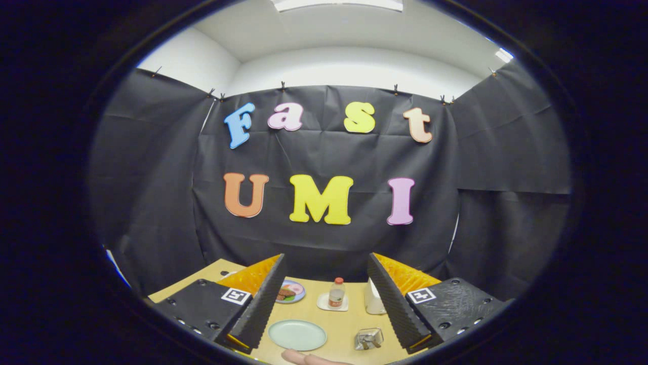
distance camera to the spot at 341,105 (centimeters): 98.9
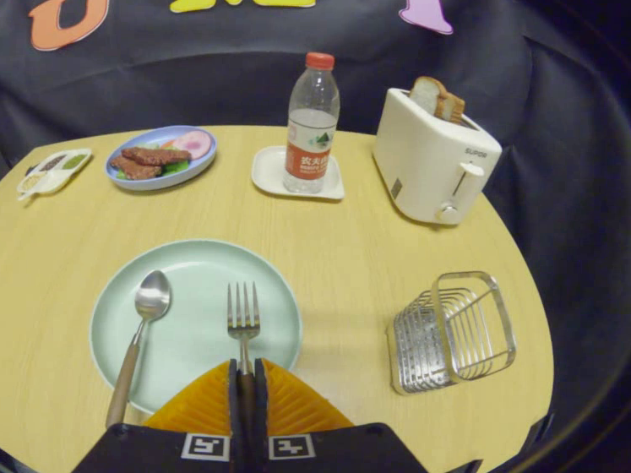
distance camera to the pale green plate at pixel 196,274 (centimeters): 27.1
